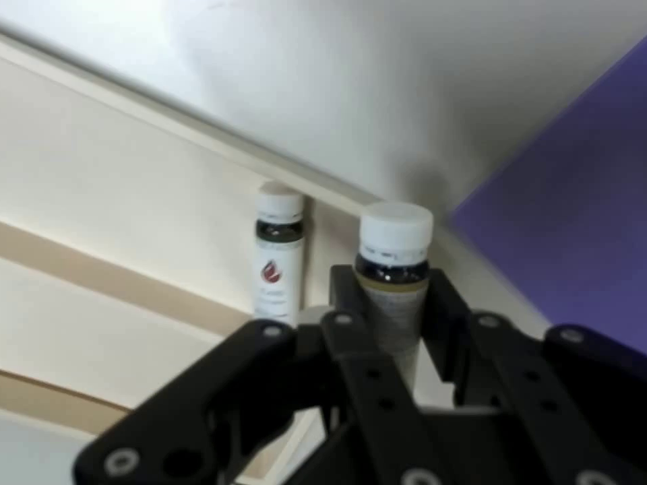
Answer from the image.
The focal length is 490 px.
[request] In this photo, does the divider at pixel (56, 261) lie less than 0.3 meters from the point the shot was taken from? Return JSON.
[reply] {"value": true}
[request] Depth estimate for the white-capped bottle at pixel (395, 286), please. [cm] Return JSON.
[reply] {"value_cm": 15.0}
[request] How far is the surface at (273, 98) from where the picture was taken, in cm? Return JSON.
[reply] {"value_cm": 22.3}
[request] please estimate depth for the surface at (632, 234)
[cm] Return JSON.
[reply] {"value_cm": 26.6}
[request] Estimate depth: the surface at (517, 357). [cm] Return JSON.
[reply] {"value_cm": 10.8}
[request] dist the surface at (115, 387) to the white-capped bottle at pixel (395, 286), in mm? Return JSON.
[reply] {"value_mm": 197}
